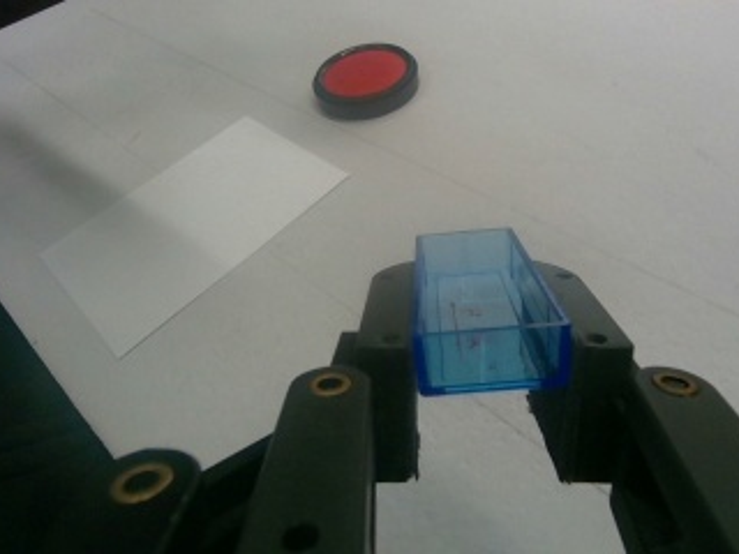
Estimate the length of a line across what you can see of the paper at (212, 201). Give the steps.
Real size ≈ 14.5 cm
Endpoints: (80, 306), (289, 141)
Size in pixels = √((289 - 80)² + (306 - 141)²) = 266 px
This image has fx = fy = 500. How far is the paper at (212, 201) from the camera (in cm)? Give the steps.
Depth = focal length × real size / size in pixels = 500 × 14.5 / 266 = 27.3 cm
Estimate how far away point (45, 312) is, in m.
0.254
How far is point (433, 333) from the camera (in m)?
0.078
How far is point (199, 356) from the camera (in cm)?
22.4
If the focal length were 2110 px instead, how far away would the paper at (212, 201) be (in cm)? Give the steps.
Depth = focal length × real size / size in pixels = 2110 × 14.5 / 266 = 115.0 cm
